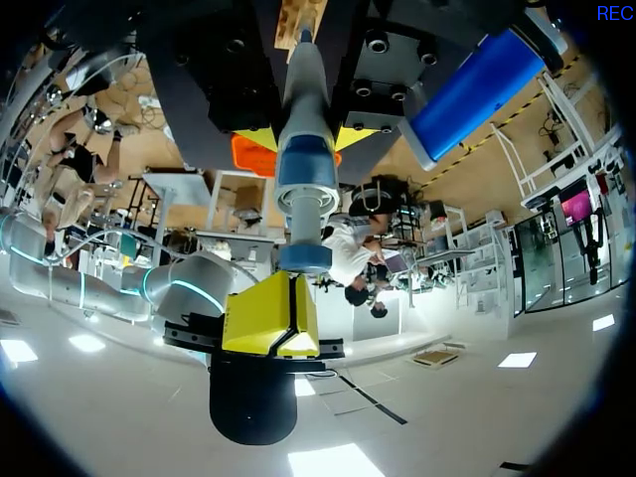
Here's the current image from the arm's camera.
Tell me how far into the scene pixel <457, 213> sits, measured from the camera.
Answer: 2.95 meters.
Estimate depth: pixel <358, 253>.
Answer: 1.91 meters.
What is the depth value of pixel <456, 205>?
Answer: 2.69 meters.
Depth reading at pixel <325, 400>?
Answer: 2.04 meters.
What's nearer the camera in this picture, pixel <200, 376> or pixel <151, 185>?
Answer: Pixel <151, 185>.
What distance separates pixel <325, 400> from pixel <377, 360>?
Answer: 1.85 meters.
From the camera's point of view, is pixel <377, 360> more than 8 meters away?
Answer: No.
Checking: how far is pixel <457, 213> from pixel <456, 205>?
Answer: 0.37 meters.
